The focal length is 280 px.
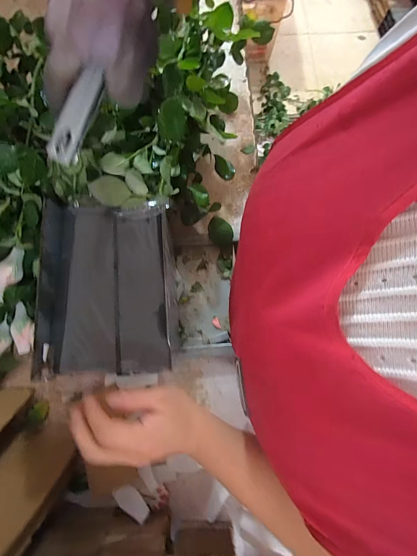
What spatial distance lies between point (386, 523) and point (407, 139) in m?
0.195

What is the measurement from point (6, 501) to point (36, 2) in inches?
40.17

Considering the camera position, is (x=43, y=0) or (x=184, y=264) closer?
(x=184, y=264)

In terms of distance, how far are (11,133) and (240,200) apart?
0.438 meters

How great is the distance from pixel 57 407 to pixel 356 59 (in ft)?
7.456

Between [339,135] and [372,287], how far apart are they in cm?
9.8

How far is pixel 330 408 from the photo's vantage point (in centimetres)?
15.6

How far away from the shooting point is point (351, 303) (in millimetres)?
157

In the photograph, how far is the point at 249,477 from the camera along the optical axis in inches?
11.50

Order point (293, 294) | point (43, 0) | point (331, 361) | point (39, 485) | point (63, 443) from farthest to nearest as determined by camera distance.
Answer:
point (43, 0) → point (63, 443) → point (39, 485) → point (293, 294) → point (331, 361)

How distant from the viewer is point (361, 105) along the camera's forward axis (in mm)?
169

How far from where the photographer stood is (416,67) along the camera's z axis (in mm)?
146

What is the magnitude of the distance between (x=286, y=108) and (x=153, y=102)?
1.454 m

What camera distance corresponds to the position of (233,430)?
1.031 ft

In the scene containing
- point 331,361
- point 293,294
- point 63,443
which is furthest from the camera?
point 63,443

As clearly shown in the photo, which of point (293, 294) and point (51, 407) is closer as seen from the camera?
point (293, 294)

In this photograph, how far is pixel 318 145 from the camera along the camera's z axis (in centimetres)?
18.9

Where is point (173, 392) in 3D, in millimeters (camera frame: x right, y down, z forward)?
(-38, 122, 301)

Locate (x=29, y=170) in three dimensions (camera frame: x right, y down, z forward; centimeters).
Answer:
(-25.7, -15.4, 40.6)

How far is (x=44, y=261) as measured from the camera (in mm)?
354

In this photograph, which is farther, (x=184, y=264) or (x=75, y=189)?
(x=184, y=264)

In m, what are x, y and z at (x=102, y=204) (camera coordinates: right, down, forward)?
(-0.140, -0.097, 0.373)

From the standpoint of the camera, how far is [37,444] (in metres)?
0.434
